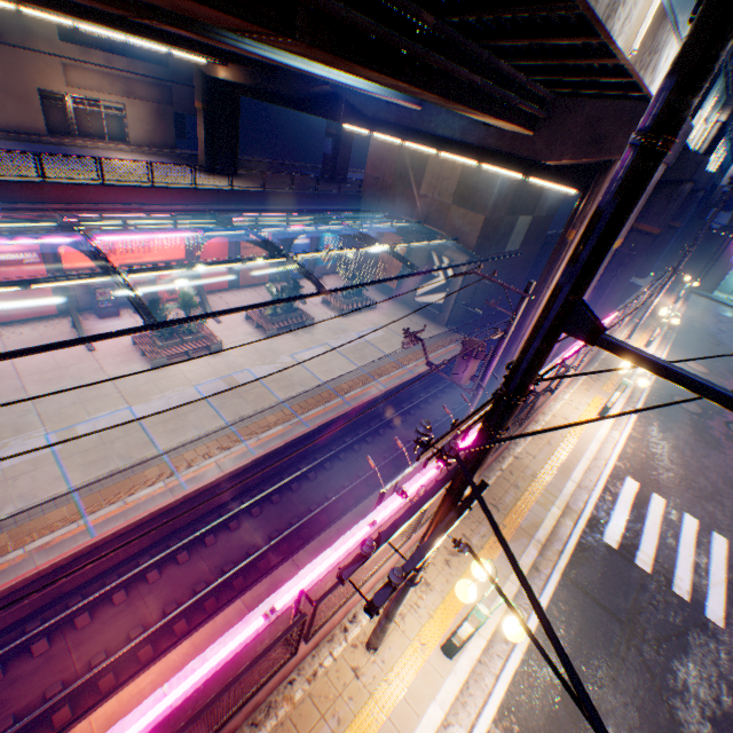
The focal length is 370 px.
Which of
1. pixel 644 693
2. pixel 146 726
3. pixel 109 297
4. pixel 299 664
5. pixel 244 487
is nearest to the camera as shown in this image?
pixel 146 726

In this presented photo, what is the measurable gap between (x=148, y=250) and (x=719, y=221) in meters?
48.5

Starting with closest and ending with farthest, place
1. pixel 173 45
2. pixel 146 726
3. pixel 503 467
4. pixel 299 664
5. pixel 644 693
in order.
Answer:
pixel 146 726
pixel 299 664
pixel 644 693
pixel 503 467
pixel 173 45

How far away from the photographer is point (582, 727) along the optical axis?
19.4 ft

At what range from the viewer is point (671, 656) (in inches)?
281

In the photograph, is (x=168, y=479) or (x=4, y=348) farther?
(x=4, y=348)

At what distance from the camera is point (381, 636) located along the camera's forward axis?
5.61m

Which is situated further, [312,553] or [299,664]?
[312,553]

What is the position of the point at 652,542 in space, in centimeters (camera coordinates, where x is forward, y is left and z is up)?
(934, -729, -448)

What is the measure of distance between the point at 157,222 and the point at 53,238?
17.5 ft

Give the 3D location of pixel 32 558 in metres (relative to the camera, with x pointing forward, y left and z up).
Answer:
(11.27, 10.26, -5.90)

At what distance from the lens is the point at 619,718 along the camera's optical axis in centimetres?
612

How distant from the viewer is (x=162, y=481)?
46.6 feet

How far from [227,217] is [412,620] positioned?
69.8 feet

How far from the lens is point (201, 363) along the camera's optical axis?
2045 cm

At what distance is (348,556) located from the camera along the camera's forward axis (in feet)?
20.2

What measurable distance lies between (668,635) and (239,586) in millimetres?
12123

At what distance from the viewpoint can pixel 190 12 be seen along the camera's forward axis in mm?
6055

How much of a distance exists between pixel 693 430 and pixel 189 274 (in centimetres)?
2875

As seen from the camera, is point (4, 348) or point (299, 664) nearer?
point (299, 664)

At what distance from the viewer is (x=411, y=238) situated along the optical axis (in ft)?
101

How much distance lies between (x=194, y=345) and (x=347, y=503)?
12.2 meters

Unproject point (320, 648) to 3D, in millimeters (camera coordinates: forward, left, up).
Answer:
(5840, 739, -4499)
